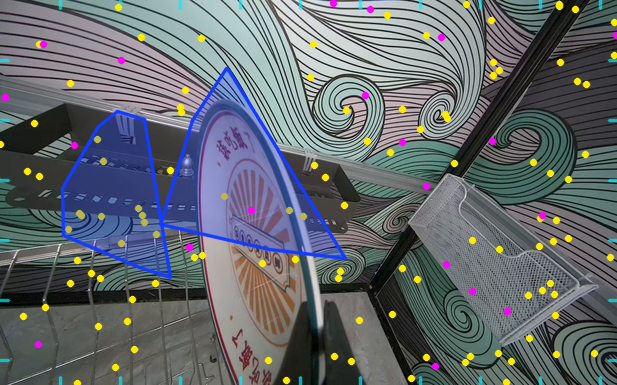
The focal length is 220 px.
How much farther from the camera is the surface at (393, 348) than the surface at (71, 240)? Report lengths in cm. Measured from the camera, the surface at (393, 348) sits behind the surface at (71, 240) by 18.5 cm.
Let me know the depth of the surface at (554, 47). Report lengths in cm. Relative to the camera, the surface at (554, 47) sits at a depth of 41.4 cm.
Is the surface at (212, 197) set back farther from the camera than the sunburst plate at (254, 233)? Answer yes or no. yes
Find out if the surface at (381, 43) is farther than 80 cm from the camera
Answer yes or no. no
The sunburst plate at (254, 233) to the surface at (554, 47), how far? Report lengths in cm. Straight-line distance, the sunburst plate at (254, 233) to the surface at (554, 47): 63.1 cm.
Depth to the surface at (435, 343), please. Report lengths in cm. Measured from the camera, the surface at (435, 343) is 55.5 cm away.
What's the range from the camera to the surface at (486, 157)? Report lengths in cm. In this image, the depth of the surface at (486, 157) is roughly 50.5 cm.
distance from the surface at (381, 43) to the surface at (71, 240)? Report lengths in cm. The surface at (71, 240) lies at a distance from the surface at (381, 43) of about 65.9 cm.
